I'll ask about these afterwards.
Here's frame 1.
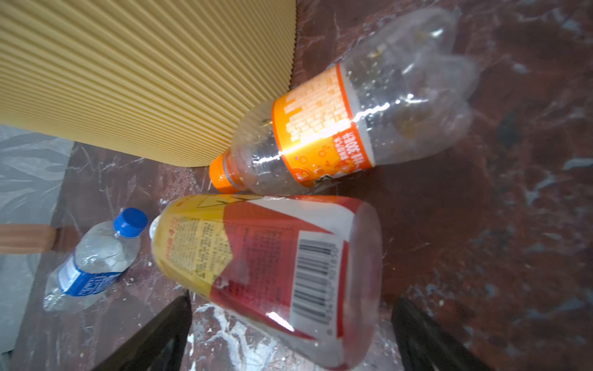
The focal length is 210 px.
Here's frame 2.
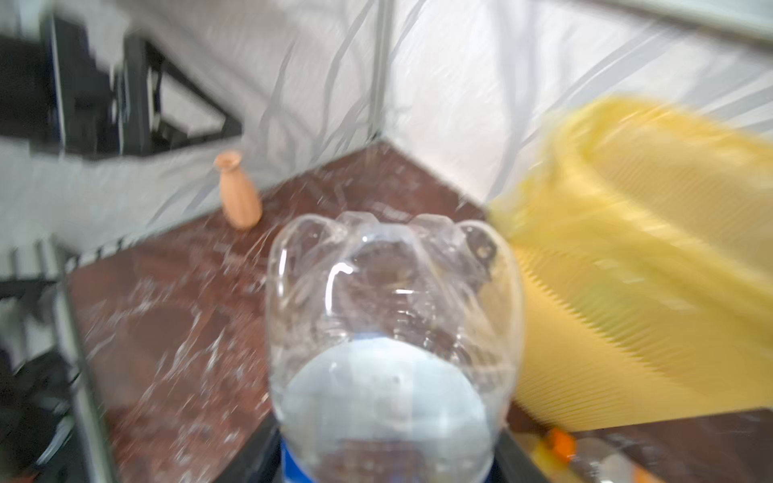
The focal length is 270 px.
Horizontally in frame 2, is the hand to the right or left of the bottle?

left

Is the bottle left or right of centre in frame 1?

left

